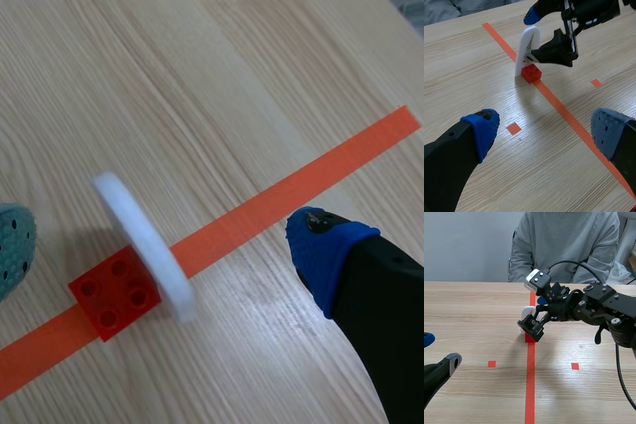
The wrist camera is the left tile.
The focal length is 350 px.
Between the red brick at column 115, row 292 and the spot at column 158, row 124, the more distant from the lens is the spot at column 158, row 124.
Between the spot at column 195, row 124 and the spot at column 314, row 45, the more distant from the lens is the spot at column 314, row 45.
Between the spot at column 296, row 370 and the spot at column 33, row 402, the more distant from the lens is the spot at column 296, row 370.
